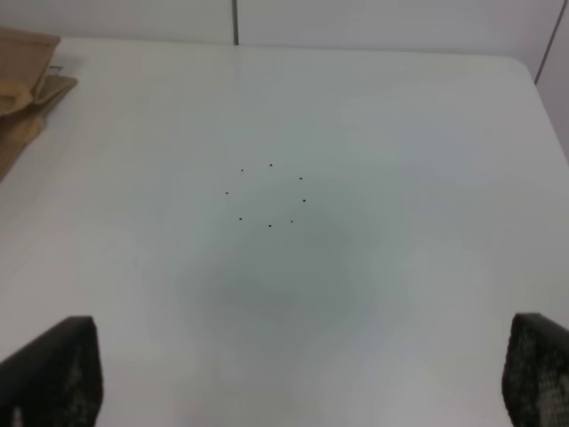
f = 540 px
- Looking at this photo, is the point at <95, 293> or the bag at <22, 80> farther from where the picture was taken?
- The bag at <22, 80>.
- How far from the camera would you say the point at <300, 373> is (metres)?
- About 0.416 m.
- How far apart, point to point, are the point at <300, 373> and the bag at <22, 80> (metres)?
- About 0.453 m.
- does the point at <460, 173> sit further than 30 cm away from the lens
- Yes.
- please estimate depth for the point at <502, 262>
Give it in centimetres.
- About 49.3 cm.
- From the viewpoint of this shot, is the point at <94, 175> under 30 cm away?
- No.
